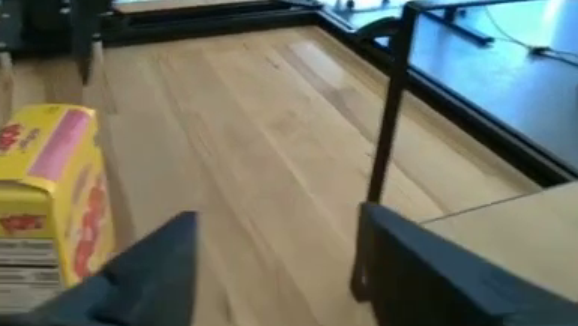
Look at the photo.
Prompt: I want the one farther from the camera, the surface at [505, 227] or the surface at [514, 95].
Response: The surface at [514, 95]

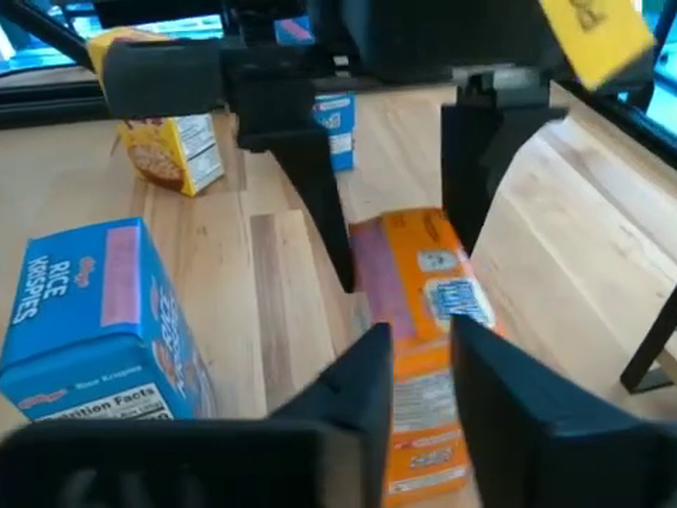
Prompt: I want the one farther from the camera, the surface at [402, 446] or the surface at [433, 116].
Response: The surface at [433, 116]

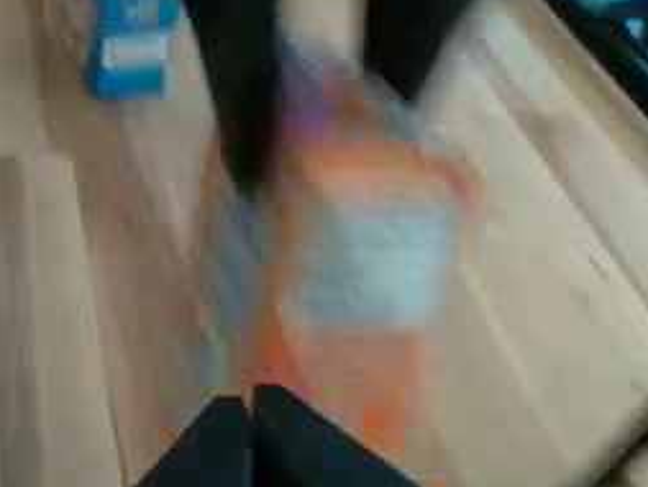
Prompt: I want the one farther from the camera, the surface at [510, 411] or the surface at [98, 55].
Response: The surface at [98, 55]

